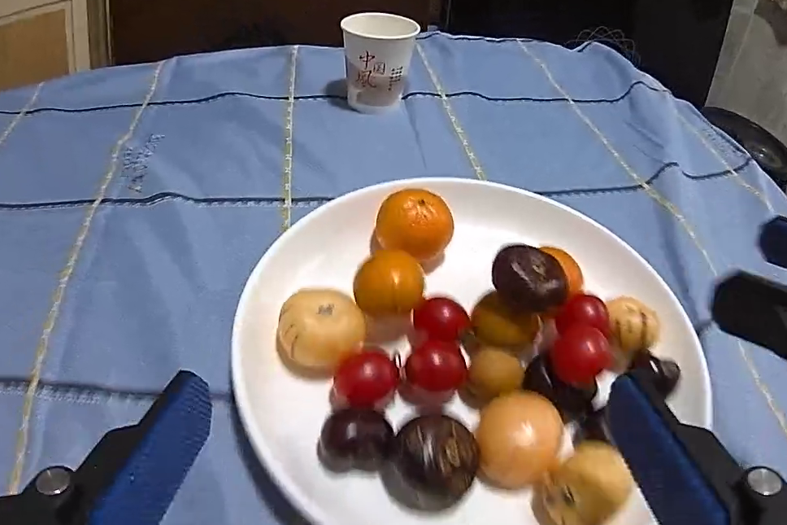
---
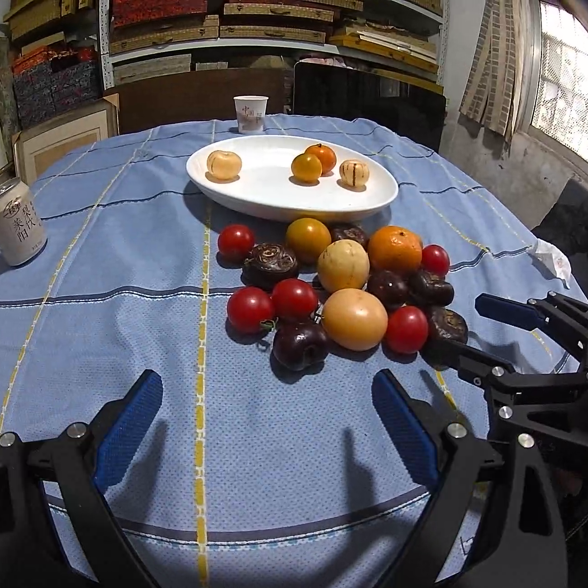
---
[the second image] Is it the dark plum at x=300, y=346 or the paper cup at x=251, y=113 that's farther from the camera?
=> the paper cup
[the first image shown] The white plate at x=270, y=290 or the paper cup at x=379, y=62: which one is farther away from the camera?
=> the paper cup
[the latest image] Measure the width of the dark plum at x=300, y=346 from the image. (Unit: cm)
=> 3.2 centimetres
